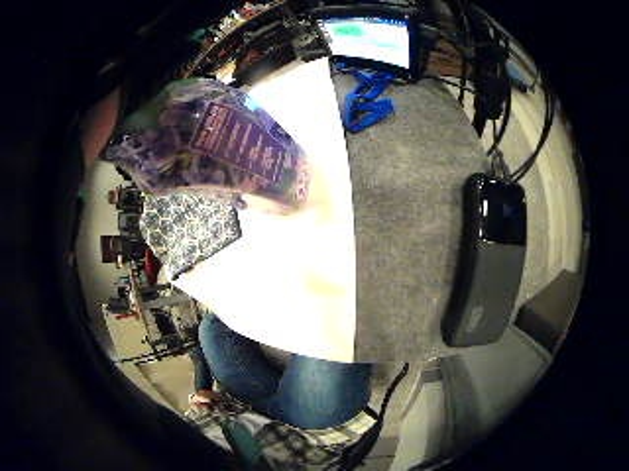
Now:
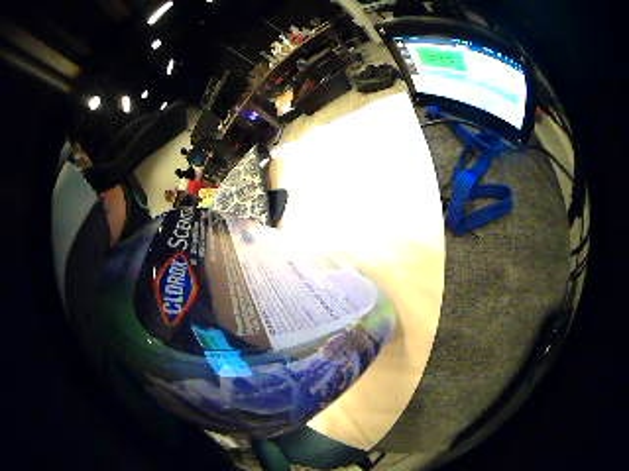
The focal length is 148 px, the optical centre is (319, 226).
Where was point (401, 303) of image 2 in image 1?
[320, 179]
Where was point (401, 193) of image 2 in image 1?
[314, 115]
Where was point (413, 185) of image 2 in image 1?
[321, 109]
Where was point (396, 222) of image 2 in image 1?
[310, 132]
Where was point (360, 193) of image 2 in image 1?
[287, 122]
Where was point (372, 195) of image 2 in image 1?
[295, 121]
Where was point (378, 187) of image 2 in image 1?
[299, 115]
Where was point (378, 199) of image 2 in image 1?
[299, 122]
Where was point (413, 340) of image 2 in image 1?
[336, 204]
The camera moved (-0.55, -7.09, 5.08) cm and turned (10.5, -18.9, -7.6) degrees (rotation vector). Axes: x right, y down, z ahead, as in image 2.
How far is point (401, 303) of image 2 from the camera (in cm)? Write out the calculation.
Same point in image 1: (320, 179)
Lens distortion: too large to triangulate
Depth by eye ≈ 8.9 cm
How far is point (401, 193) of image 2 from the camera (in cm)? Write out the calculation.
Same point in image 1: (314, 115)
Lens distortion: too large to triangulate
Depth by eye ≈ 10.7 cm
